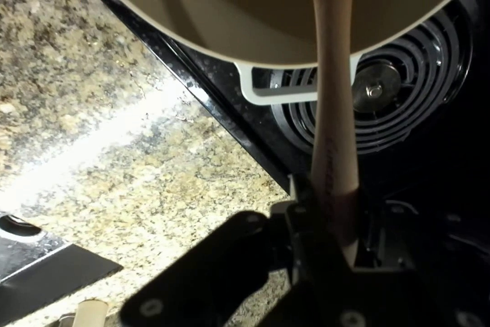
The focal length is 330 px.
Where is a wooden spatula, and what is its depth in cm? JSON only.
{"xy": [335, 167], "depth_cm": 14.9}
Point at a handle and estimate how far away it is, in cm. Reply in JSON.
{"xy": [285, 94], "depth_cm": 23.3}
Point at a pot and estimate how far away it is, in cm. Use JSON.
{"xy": [252, 33], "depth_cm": 22.6}
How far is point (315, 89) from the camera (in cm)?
24.0
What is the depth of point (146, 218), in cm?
57.2
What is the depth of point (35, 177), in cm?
47.4
